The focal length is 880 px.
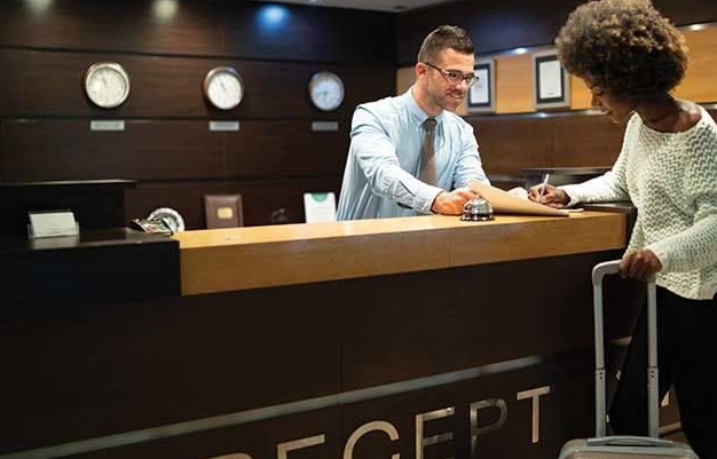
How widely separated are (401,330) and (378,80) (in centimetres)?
561

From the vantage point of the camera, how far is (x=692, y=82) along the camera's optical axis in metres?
5.19

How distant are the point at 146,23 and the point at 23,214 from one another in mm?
4847

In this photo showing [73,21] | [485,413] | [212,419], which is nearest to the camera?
[212,419]

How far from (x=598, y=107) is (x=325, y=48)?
5.29 m

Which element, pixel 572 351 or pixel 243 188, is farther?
pixel 243 188

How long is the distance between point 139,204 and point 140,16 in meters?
1.39

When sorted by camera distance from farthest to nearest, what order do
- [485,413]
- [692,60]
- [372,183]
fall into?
[692,60] > [372,183] > [485,413]

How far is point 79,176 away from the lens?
6.45 metres

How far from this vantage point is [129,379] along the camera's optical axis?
1907 millimetres

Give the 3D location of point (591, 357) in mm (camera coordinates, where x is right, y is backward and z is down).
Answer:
(711, -2671, 391)

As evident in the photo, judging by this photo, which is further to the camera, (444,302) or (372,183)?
(372,183)

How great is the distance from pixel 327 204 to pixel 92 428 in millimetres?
5528

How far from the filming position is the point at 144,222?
226 cm

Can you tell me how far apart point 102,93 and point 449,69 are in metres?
4.01

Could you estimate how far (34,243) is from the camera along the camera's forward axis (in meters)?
1.81

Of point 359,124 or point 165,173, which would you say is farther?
point 165,173

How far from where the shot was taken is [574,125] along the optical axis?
6001mm

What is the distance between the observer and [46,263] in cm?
170

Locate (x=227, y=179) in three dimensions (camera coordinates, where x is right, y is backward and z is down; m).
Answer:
(-1.03, -6.96, -0.40)

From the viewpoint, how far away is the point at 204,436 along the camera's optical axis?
2.00 meters

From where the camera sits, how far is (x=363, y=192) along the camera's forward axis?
10.8 feet

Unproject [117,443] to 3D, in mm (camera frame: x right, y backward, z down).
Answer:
(-512, -1903, 455)
